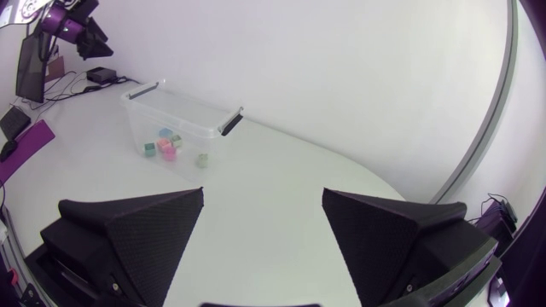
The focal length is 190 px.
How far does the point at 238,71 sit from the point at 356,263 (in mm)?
735

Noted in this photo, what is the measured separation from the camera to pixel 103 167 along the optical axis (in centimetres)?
38.4

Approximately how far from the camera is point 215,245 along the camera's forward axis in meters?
0.33

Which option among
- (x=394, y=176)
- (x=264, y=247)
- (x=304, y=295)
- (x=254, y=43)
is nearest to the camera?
(x=304, y=295)

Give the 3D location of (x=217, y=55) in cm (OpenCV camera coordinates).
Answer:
(-18.6, -35.0, 69.3)

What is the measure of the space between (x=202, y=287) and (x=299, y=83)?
0.66 m

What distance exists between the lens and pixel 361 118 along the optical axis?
0.66m

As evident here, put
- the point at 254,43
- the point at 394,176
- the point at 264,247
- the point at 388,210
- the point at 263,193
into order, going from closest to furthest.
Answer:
the point at 388,210, the point at 264,247, the point at 263,193, the point at 254,43, the point at 394,176

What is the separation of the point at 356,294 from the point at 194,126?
47.5 centimetres

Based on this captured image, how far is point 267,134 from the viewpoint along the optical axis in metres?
0.73

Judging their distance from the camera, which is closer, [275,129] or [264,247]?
[264,247]

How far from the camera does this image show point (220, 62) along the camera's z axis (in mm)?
706

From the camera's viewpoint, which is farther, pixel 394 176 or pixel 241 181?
pixel 394 176

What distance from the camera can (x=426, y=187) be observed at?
0.69 metres

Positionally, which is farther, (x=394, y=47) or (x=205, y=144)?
(x=394, y=47)

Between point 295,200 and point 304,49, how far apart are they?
0.49 m

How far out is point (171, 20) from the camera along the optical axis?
65.7 centimetres

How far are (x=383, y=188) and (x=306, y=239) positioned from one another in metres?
0.42

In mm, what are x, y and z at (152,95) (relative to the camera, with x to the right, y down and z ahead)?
(-323, -137, 477)

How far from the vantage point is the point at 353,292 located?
0.936 ft

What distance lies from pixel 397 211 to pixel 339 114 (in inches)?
26.96

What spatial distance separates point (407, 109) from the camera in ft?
1.91

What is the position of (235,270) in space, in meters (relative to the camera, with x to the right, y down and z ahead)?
(-0.054, 0.234, 0.299)
